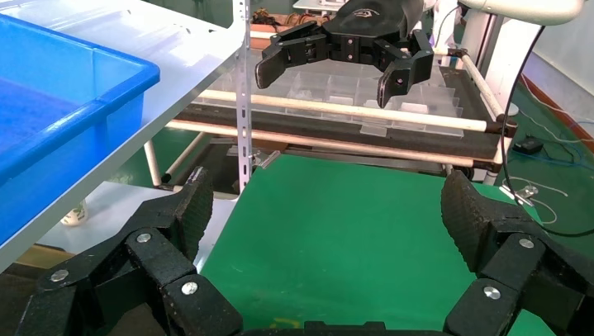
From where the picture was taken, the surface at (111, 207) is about 0.872 m away.
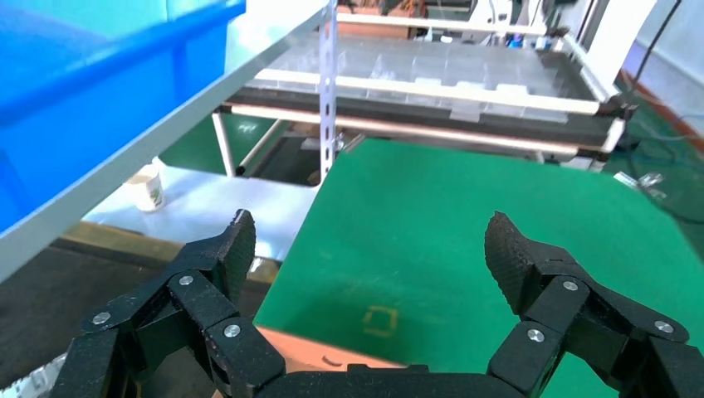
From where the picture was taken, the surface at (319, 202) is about 0.618 m away.
